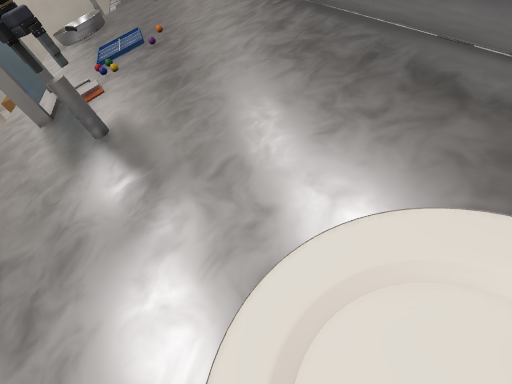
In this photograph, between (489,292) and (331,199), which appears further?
(331,199)

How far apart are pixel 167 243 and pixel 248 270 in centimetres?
12.0

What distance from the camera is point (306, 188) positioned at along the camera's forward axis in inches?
13.79

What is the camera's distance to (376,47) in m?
0.503

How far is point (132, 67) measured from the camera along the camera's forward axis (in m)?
0.921

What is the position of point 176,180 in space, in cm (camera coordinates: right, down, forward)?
(-11.7, -1.7, 45.1)

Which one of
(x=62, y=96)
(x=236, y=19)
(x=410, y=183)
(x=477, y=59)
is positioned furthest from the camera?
(x=236, y=19)

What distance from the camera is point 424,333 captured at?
21.4 cm

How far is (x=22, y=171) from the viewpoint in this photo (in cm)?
68.1

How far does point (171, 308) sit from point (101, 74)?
0.914 m

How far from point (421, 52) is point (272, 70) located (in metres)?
0.249

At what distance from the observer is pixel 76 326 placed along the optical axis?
33.4 centimetres

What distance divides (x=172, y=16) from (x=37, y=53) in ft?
16.300

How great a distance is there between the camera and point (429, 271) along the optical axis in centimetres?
23.5

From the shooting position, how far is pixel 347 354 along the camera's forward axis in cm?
22.2

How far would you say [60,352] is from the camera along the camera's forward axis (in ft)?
1.045

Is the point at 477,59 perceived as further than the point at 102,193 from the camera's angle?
No

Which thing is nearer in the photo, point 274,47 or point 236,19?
point 274,47

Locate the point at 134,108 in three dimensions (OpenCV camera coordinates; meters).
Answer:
(-0.275, -0.189, 0.697)

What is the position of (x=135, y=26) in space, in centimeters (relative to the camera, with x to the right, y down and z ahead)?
(-51.7, -71.0, 132.0)

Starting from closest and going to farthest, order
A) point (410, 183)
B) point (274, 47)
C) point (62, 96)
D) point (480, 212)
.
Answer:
point (480, 212)
point (410, 183)
point (62, 96)
point (274, 47)

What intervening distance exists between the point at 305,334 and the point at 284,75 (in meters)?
0.446

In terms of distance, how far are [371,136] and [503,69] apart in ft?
0.575
